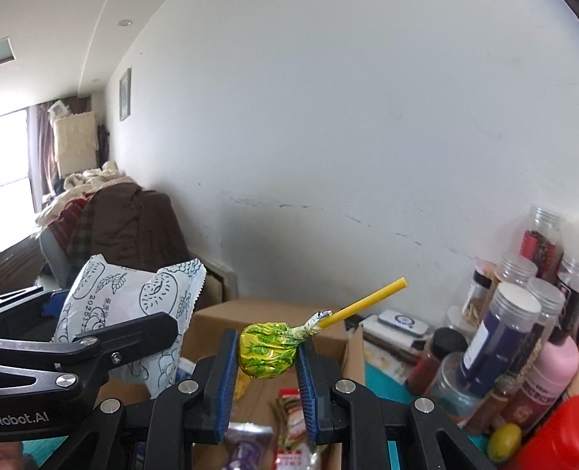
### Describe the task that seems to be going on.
Moving wrapped items into or out of a box

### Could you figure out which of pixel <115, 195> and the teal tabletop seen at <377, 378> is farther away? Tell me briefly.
Looks like pixel <115, 195>.

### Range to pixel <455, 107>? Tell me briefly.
Maybe 326 millimeters.

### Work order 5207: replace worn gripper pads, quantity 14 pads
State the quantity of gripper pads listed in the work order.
14 pads

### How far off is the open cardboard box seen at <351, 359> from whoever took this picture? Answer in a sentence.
That's 278 millimeters.

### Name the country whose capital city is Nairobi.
Nairobi is the capital of Kenya.

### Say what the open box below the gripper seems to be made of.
Brown cardboard

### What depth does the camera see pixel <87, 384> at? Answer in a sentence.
I'd say 53 millimeters.

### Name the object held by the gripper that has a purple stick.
The stick is yellow; it looks like a wrapped lollipop

